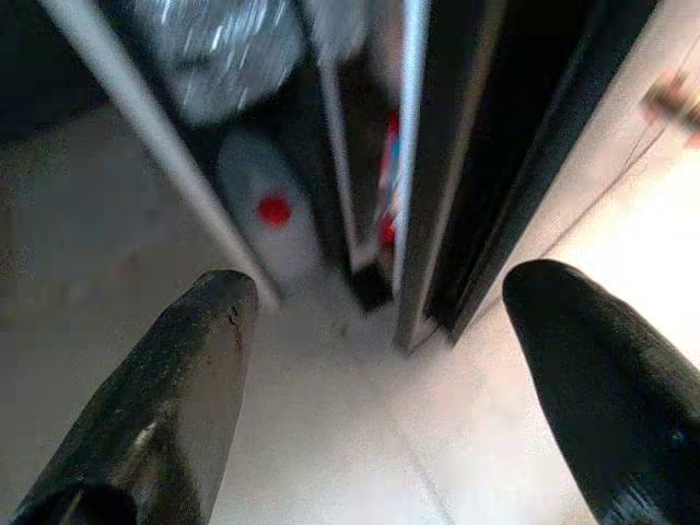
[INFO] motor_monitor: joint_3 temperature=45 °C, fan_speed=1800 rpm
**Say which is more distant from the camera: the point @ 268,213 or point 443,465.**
Point 443,465.

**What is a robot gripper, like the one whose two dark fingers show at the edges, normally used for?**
Grasping and holding objects

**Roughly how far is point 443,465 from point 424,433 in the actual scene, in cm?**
5.2 centimetres.

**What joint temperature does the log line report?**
45 °C

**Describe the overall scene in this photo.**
Two dark gripper fingers reach in from the lower left and lower right over a pale floor with thin seam lines. Beyond them are dark upright panels or frames with lighter edges, and a greyish object with a red spot sits between them. The picture is blurry, with the left side in shadow and the right side brightly lit.

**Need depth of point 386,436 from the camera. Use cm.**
69.8 centimetres.

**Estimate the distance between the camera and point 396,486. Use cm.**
66.9 centimetres.

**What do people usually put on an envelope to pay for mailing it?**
A postage stamp

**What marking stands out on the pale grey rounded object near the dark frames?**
It has a round red spot on it.

